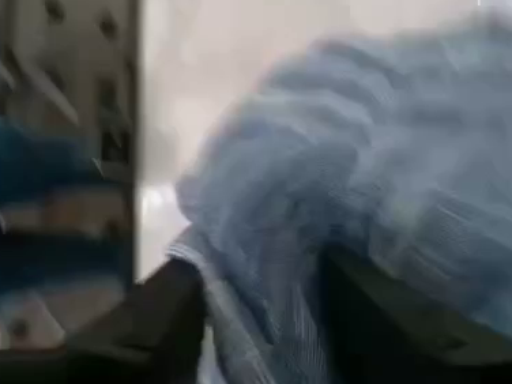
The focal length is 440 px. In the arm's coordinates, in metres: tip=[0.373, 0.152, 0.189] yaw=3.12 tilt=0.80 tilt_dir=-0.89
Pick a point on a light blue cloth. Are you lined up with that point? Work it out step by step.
Light blue cloth: pixel (444, 150)
Going straight down, the gripper lands at: (263, 260)
Error right in the picture ~ 0.040 m
Error up in the picture ~ 0.031 m
Picture right, in the arm's axes = (cos(yaw), sin(yaw)) = (cos(3.12), sin(3.12)) = (-1.000, 0.022)
Picture up, in the arm's axes = (-sin(yaw), cos(yaw)) = (-0.022, -1.000)
Move = error right * picture right + error up * picture up = 0.040 * (-1.000, 0.022) + 0.031 * (-0.022, -1.000) = (-0.041, -0.030) m
Goal = tip + move = (0.373, 0.152) + (-0.041, -0.030) = (0.332, 0.122) m
Length of the move = sqrt((-0.041)**2 + (-0.030)**2) = 0.051 m
Lined up (within 0.02 m)? 0.051 >= 0.02, so no
